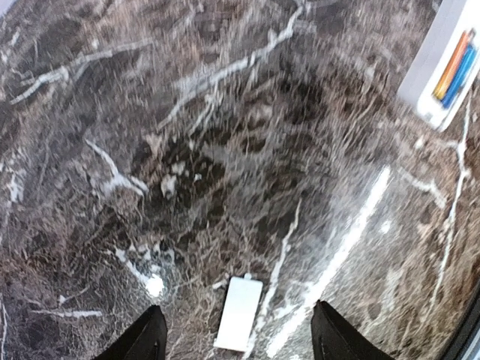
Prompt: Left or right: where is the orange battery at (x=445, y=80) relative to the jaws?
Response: Right

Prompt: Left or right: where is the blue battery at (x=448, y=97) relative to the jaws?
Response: Right

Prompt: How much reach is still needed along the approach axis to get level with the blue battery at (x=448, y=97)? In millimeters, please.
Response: 47 mm

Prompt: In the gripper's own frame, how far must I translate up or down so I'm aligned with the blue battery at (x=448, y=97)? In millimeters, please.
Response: Up: 87 mm

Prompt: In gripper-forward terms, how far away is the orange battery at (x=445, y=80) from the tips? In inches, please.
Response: 1.7 in

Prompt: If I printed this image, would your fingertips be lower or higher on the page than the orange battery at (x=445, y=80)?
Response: Lower

